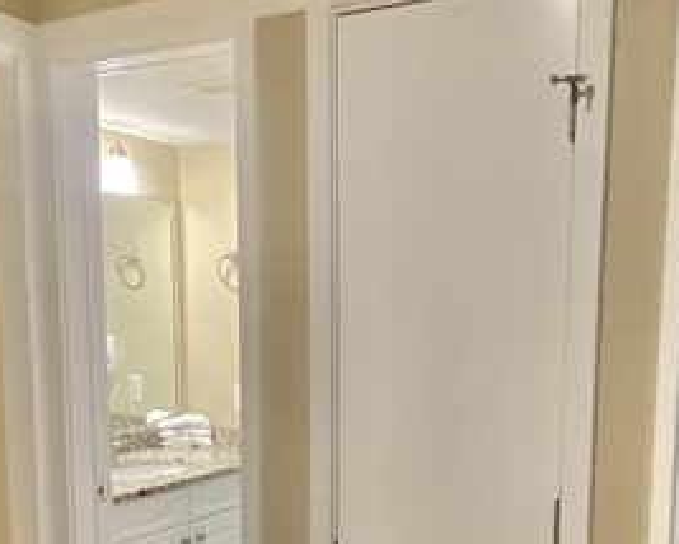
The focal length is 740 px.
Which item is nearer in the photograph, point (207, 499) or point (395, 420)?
point (395, 420)

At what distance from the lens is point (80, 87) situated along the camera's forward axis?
6.76 ft

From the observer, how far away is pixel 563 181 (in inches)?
51.8

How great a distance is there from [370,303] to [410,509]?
43 cm

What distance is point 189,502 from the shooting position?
2591mm

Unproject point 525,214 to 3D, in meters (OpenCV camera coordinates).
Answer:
(0.35, -0.10, 1.35)

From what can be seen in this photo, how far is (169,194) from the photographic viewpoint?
3682 millimetres

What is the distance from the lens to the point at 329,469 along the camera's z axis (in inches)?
61.8

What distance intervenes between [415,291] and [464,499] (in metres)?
0.43

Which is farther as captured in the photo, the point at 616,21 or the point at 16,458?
the point at 16,458

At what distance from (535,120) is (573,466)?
0.63 meters

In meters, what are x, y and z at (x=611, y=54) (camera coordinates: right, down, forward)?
(0.47, -0.36, 1.28)

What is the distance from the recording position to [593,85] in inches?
50.7

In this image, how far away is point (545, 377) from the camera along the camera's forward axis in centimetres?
133

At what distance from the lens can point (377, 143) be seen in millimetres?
1522

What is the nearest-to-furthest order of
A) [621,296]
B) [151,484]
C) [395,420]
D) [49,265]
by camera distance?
1. [621,296]
2. [395,420]
3. [49,265]
4. [151,484]

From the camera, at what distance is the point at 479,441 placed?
55.0 inches

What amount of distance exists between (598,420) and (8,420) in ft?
5.15

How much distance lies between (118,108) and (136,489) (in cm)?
148

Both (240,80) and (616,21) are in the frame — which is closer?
(616,21)

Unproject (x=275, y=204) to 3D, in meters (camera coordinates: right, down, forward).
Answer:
(-0.13, -0.14, 1.67)

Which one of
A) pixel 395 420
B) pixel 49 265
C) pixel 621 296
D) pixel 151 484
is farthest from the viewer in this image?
pixel 151 484

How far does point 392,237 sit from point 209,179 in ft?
7.54
